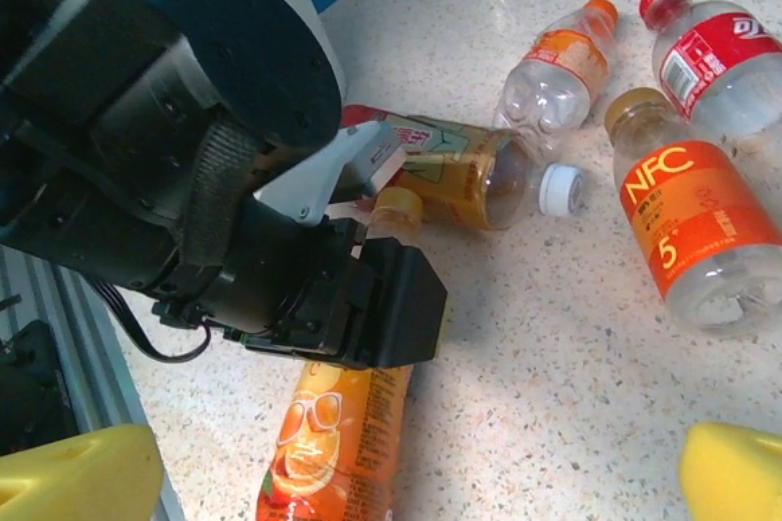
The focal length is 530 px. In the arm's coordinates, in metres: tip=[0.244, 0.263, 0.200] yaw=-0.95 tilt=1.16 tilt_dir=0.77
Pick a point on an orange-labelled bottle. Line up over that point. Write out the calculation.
Orange-labelled bottle: pixel (331, 471)
Going straight down, the gripper lands: below the image
Gap right in the image ≈ -0.084 m
Gap up in the image ≈ 0.038 m
Image right, in the arm's axes = (cos(yaw), sin(yaw)) = (cos(-0.95), sin(-0.95)) = (0.582, -0.813)
Image up, in the arm's axes = (-sin(yaw), cos(yaw)) = (0.813, 0.582)
Move = gap right · image right + gap up · image up = -0.084 · (0.582, -0.813) + 0.038 · (0.813, 0.582) = (-0.018, 0.090) m
Goal = tip + move = (0.244, 0.263) + (-0.018, 0.090) = (0.226, 0.353) m
Distance to move = √((-0.018)² + 0.090²) = 0.092 m
Lined up to begin with (within 0.02 m)? 0.092 ≥ 0.02, so no
